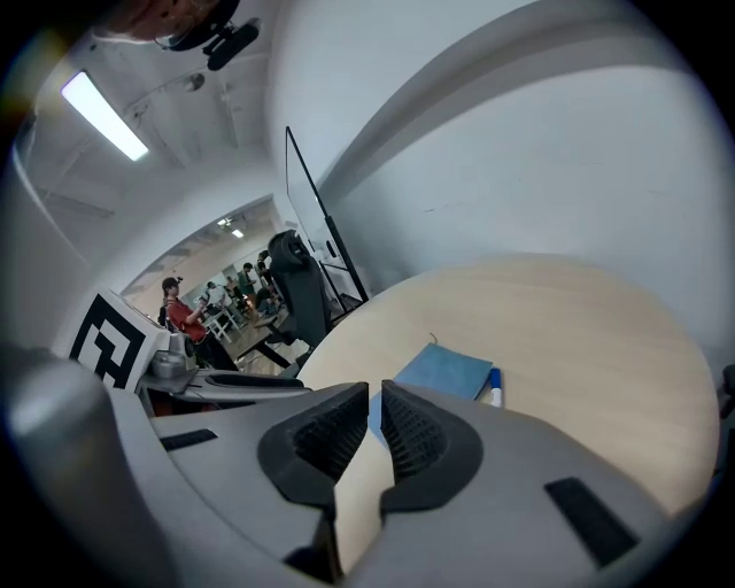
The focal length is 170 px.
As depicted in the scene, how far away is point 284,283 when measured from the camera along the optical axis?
1070mm

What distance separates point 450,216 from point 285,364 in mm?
1340

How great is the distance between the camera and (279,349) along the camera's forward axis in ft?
8.627

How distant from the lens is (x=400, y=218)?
3.541 ft

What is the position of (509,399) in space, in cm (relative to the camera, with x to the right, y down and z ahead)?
(22.0, 16.5, 20.3)

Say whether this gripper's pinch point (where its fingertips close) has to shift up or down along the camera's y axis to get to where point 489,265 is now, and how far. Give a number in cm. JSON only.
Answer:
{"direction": "up", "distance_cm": 16.2}

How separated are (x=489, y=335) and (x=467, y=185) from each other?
0.645 metres

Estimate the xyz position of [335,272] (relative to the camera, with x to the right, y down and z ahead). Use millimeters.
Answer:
(-559, -357, 2871)

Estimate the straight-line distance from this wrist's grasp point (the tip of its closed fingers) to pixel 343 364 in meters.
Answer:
0.381

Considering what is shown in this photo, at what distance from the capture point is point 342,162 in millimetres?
1059

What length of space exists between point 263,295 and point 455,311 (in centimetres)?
485.3

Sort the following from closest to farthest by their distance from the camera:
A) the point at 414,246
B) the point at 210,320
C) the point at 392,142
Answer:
the point at 392,142, the point at 414,246, the point at 210,320

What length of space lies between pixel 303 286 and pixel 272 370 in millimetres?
2111

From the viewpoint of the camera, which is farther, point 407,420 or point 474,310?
point 474,310

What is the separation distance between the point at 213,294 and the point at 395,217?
5849 mm

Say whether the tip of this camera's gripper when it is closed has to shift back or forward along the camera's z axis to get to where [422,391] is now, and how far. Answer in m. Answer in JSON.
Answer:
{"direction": "back", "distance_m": 0.019}

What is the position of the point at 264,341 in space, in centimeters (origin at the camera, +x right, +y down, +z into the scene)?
(-66.3, 30.4, 98.5)

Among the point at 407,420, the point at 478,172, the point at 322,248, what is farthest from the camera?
the point at 322,248

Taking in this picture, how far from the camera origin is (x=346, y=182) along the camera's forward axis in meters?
1.302

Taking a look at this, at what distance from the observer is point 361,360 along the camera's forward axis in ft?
1.457

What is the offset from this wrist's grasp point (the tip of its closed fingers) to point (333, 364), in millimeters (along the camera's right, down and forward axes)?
(-95, 150, 364)

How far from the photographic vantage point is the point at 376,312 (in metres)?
0.644

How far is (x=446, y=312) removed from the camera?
1.537ft

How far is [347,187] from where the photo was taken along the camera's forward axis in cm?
133.5

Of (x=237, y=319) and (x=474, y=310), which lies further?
(x=237, y=319)

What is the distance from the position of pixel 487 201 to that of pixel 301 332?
1.213 m

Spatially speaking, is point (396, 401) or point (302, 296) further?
point (302, 296)
